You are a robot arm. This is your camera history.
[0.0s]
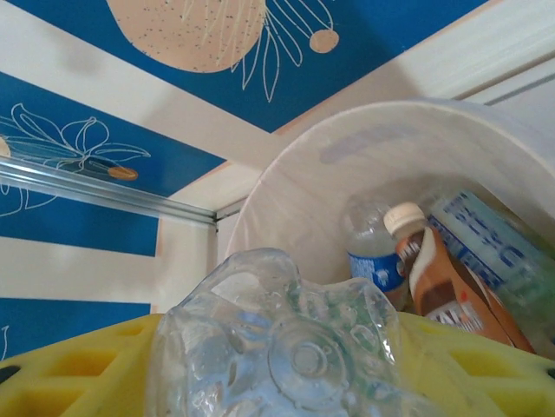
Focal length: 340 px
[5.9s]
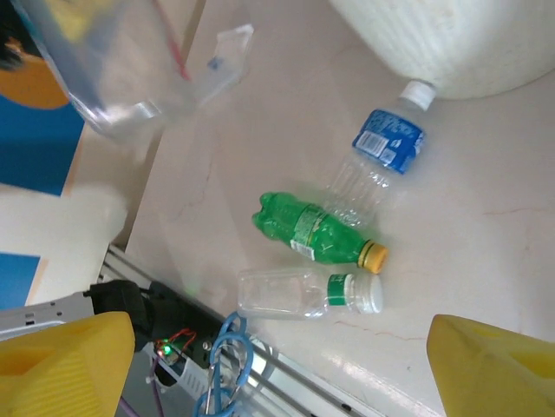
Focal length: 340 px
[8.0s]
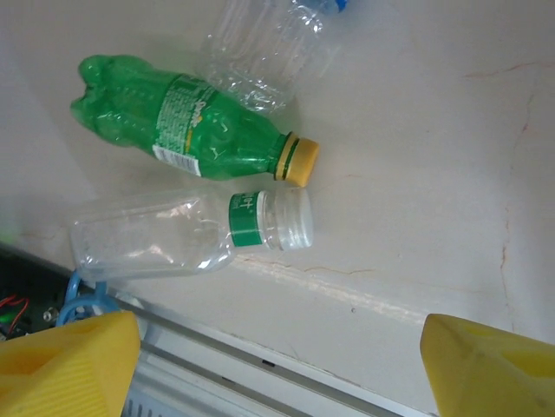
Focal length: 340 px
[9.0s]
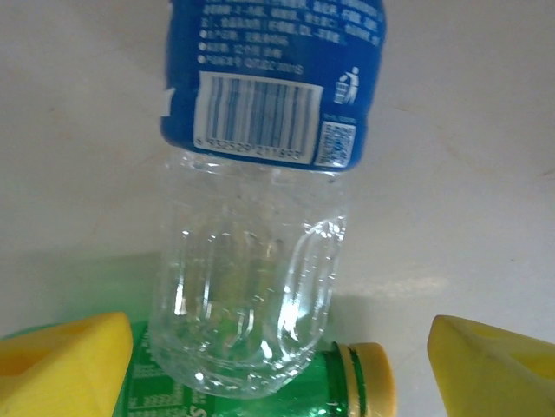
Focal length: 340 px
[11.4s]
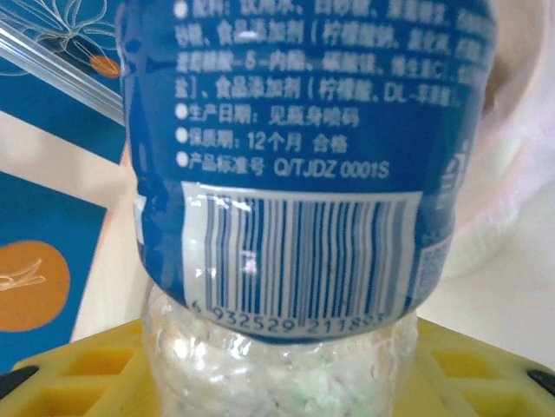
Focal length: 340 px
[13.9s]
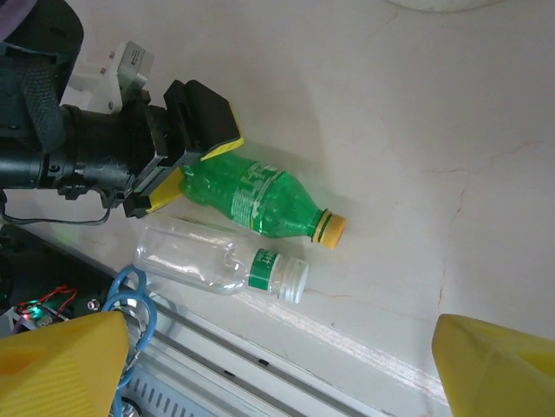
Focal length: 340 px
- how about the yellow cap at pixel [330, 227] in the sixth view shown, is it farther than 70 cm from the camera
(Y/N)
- N
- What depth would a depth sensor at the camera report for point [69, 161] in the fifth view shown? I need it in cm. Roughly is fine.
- about 71 cm
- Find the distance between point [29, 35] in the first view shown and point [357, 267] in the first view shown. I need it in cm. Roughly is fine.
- about 45 cm
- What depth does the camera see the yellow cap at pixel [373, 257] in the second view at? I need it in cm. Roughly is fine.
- about 34 cm
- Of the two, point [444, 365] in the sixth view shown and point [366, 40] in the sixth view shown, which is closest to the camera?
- point [444, 365] in the sixth view shown
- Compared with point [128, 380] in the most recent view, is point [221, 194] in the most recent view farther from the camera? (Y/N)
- N
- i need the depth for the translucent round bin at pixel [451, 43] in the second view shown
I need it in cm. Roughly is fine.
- about 26 cm
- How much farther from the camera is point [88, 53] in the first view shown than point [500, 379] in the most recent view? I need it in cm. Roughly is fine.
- 35 cm
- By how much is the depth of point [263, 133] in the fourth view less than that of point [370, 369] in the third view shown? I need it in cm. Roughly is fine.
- 16 cm
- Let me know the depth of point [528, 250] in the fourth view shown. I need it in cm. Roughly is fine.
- about 14 cm
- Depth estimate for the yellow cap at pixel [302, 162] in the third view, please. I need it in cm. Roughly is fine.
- about 20 cm
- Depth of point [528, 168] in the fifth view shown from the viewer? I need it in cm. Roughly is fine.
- about 18 cm
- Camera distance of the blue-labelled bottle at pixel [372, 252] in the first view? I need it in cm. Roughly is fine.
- about 34 cm
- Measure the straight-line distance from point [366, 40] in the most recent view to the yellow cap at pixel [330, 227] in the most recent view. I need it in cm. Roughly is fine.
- about 19 cm
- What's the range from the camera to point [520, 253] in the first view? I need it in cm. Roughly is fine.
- about 25 cm
